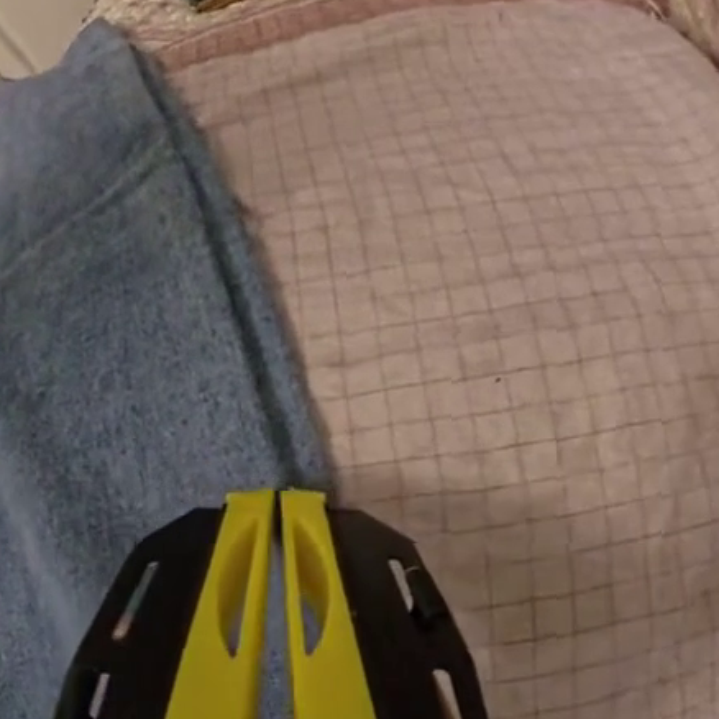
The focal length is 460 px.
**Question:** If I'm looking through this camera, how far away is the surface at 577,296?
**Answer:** Looks like 33.4 cm.

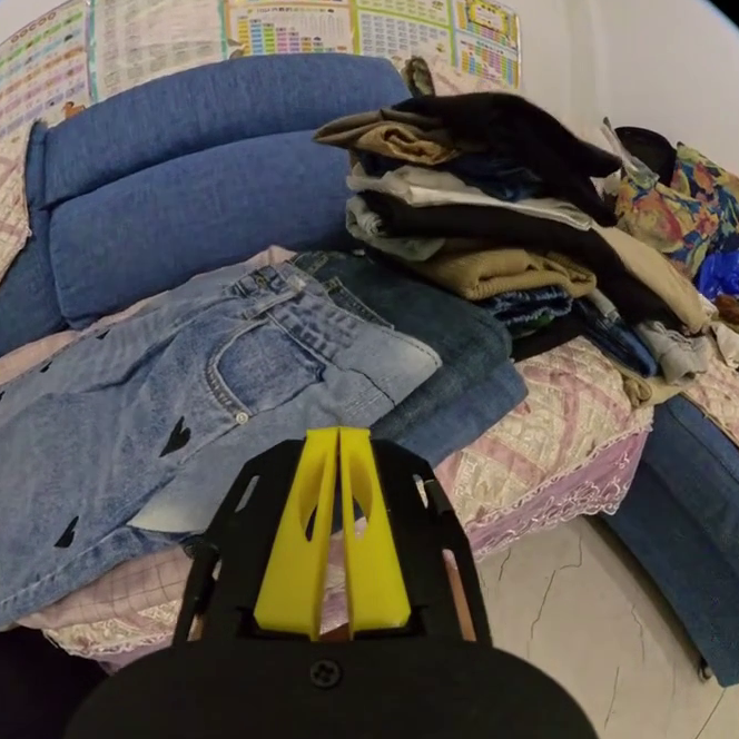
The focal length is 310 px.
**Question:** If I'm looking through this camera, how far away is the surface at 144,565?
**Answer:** Looks like 25.1 cm.

